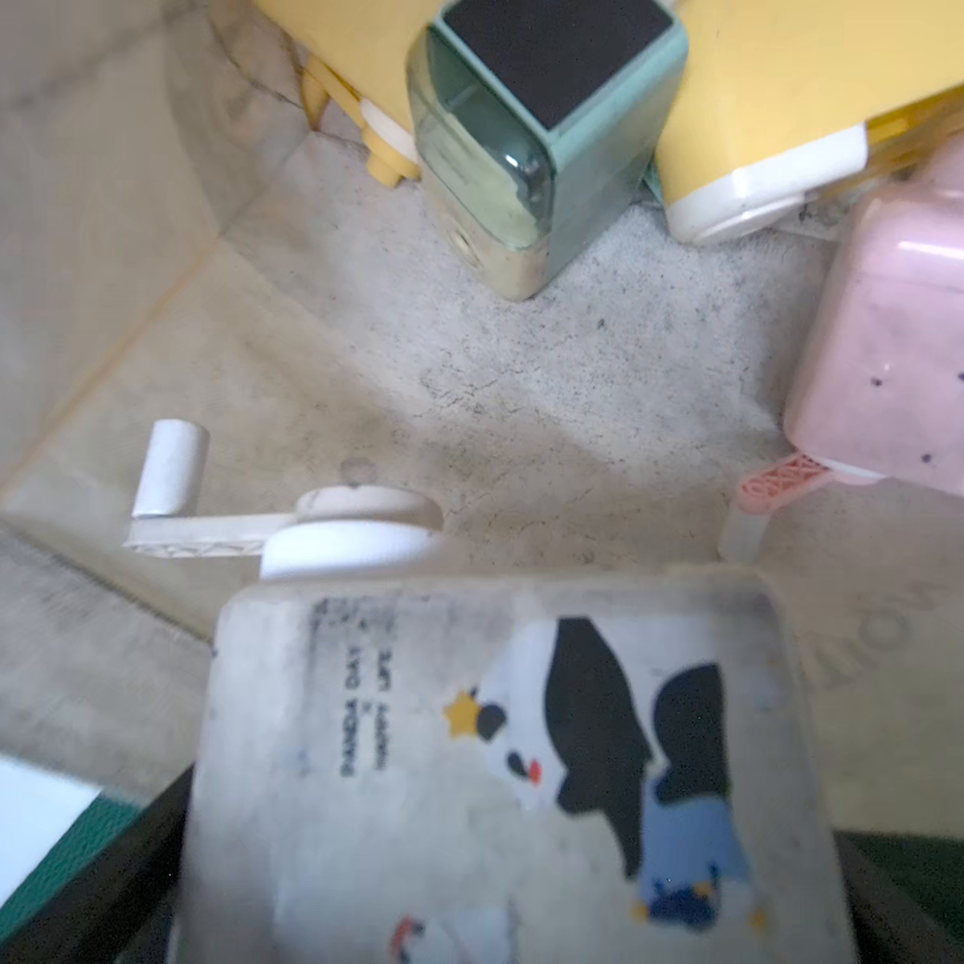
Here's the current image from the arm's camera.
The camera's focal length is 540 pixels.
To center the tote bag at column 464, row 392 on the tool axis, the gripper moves 0.7 cm left and 2.6 cm up.
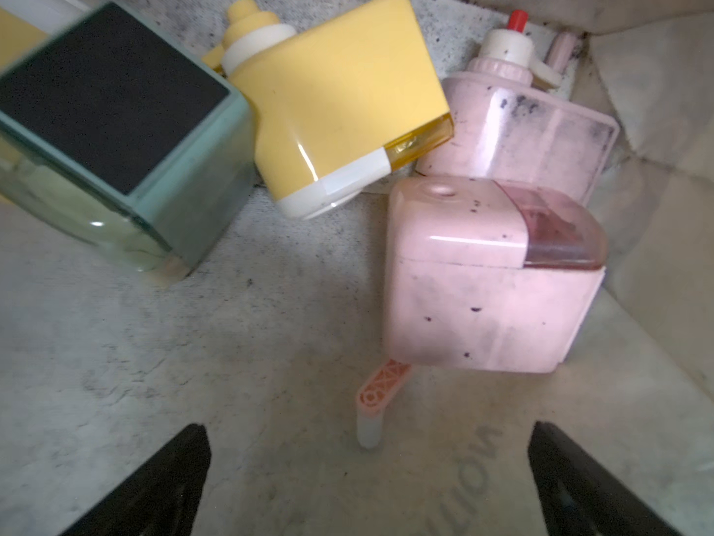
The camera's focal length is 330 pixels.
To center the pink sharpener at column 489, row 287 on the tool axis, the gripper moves 4.1 cm right and 2.5 cm up.
